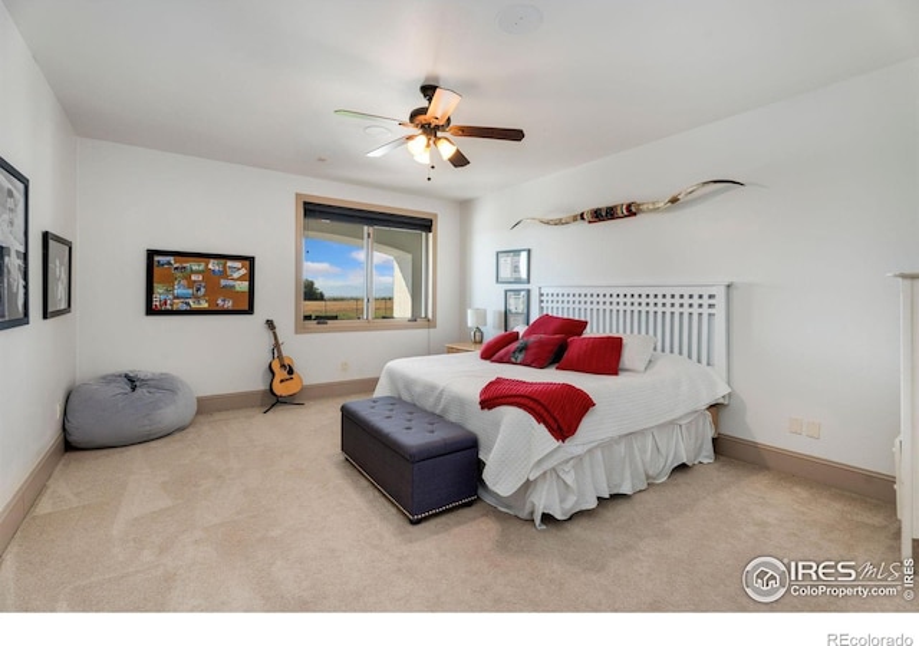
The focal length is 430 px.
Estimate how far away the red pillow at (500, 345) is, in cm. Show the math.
Endpoints: (480, 358), (518, 331)
True span ≈ 42.6 cm
Apparent span = √((518 − 480)² + (358 − 331)²) = 47 px
Distance = focal length × true span ÷ apparent span = 430 × 42.6 ÷ 47 = 389.7 cm
